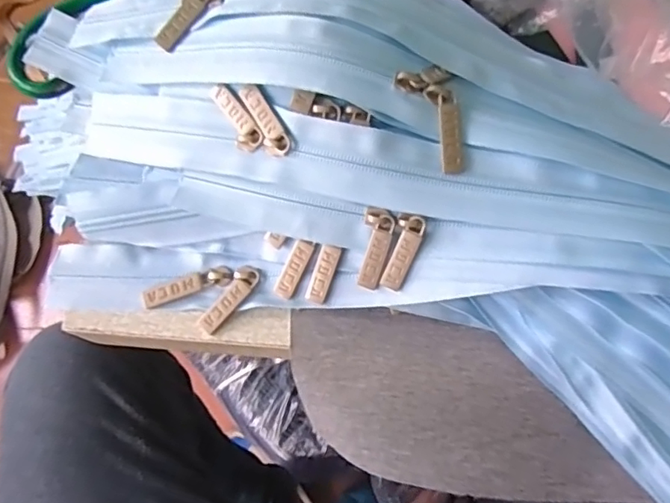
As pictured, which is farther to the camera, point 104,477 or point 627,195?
point 104,477

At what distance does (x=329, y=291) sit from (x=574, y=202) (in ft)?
0.386

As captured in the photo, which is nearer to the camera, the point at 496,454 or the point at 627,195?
the point at 627,195

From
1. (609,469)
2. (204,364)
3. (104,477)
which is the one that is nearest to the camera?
(609,469)

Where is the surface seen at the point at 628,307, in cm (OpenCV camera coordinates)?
(12.6, 2.4, 23.1)

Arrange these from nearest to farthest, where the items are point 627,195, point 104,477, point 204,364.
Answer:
point 627,195 < point 104,477 < point 204,364

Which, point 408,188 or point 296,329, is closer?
point 408,188

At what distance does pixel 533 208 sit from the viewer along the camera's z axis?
0.235 meters

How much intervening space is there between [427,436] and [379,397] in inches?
1.20

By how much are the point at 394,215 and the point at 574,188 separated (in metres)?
0.078

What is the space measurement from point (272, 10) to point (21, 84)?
6.05 inches

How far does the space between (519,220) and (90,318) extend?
0.209 m

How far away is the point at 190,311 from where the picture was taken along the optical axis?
0.923 feet

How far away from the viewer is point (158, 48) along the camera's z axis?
0.939 feet

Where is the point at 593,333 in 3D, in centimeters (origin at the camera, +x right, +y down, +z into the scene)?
(11.4, 3.6, 23.8)

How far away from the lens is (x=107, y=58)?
0.997ft

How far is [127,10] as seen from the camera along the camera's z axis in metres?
0.305

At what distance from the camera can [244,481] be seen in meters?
0.679

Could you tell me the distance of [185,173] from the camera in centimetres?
27.5

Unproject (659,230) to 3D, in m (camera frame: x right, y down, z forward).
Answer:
(0.136, -0.009, 0.224)

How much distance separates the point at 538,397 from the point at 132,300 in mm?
201

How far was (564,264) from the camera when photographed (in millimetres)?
228

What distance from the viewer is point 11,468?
1.506 feet
